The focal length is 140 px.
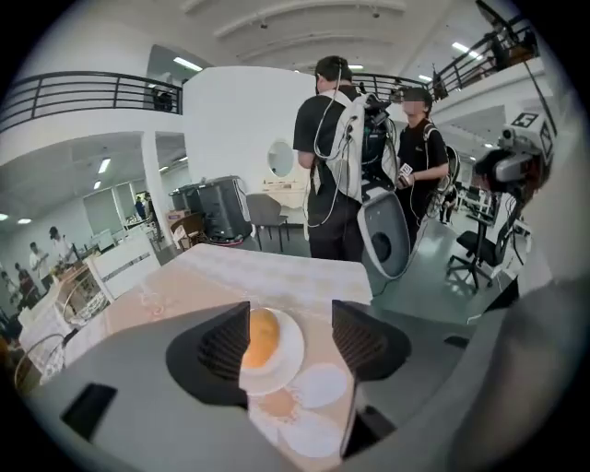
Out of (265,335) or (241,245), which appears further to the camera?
(241,245)

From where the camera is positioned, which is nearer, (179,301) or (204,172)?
(179,301)

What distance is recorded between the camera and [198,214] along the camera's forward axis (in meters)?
1.679

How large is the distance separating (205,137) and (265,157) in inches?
57.51

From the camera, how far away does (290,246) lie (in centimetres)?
199.8

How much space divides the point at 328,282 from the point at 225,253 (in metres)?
0.387

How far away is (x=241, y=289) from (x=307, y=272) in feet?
0.574

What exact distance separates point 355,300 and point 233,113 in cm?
306.9

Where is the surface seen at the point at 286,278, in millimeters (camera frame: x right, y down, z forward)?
(-22, 112, 345)

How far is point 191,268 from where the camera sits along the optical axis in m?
0.406

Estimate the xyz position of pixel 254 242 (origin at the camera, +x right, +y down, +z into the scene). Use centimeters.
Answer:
(-63.5, 12.7, 216.1)

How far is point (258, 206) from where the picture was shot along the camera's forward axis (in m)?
1.532

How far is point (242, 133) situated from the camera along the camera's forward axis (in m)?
2.021

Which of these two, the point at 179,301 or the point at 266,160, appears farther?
the point at 266,160

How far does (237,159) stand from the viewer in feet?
7.320

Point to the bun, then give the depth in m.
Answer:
(262, 336), 0.164 m

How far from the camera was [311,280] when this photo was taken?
330 millimetres

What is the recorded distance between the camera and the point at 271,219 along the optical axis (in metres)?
1.590
